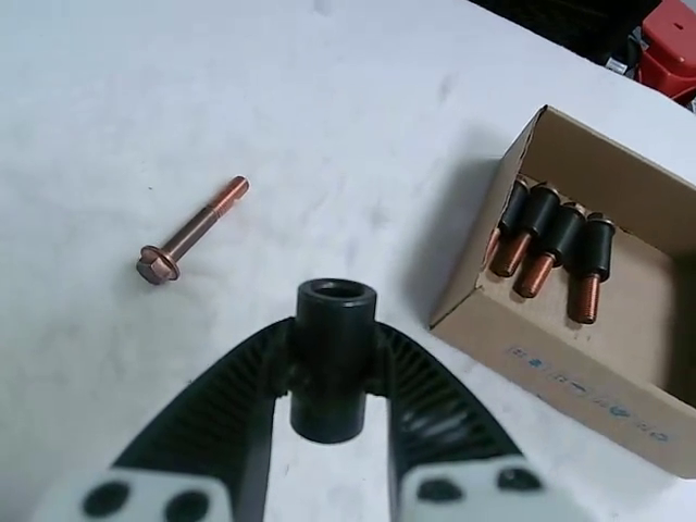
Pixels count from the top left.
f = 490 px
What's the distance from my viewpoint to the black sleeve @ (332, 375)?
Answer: About 4.8 inches.
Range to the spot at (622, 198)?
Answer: About 12.1 inches.
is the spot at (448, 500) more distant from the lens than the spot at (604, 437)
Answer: No.
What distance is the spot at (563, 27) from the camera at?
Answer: About 25.9 inches.
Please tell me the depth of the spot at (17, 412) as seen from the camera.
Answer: About 7.6 inches.
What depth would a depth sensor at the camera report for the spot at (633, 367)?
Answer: About 10.8 inches.
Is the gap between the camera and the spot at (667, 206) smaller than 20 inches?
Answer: Yes.
